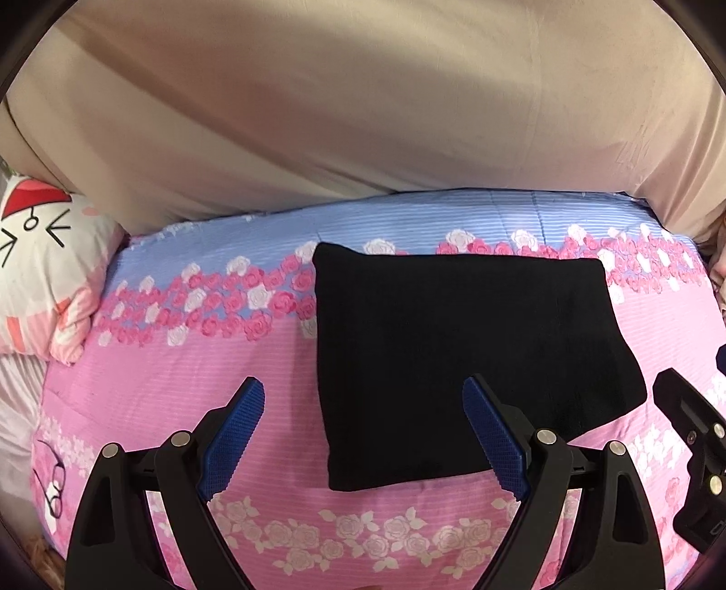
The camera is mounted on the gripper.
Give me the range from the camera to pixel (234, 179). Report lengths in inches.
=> 11.8 inches
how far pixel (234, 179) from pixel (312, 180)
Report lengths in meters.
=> 0.101 meters
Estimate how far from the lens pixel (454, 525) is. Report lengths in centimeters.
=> 16.0 centimeters
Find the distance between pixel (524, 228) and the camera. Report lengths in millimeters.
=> 305 millimeters
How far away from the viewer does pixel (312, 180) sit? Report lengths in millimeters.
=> 318 millimeters
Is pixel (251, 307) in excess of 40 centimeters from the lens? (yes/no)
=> no
